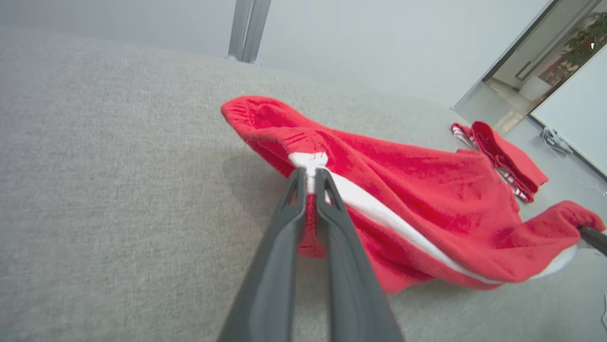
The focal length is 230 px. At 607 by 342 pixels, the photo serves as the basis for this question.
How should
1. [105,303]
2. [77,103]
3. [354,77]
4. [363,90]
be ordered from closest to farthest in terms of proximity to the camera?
[105,303]
[77,103]
[363,90]
[354,77]

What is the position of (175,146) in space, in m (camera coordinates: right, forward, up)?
(-0.099, 0.177, 0.013)

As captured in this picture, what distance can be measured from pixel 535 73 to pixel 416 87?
4144 mm

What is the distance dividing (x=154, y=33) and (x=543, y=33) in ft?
15.92

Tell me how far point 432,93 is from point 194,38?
90.3 centimetres

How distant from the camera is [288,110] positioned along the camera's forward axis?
6.04 inches

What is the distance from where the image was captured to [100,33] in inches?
18.43

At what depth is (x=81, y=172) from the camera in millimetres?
139

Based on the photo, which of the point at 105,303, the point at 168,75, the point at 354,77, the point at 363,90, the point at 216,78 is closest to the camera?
the point at 105,303

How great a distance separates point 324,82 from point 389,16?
44.6 centimetres

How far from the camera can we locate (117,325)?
10.3cm

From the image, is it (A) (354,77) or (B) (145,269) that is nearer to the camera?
(B) (145,269)

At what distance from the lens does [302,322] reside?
0.437 feet

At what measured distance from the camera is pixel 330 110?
0.31 meters

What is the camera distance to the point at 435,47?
2.564 feet

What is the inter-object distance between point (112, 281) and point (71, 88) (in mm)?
167

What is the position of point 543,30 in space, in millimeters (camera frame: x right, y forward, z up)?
(3409, 3089, 1891)

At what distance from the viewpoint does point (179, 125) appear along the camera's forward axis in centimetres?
19.3

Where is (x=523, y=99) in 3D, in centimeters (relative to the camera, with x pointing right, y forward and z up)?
(334.8, 341.2, 96.3)

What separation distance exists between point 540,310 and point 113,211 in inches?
15.44

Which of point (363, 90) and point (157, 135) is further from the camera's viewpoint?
point (363, 90)

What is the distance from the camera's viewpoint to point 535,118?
3.08 meters

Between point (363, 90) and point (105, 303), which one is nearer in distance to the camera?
point (105, 303)
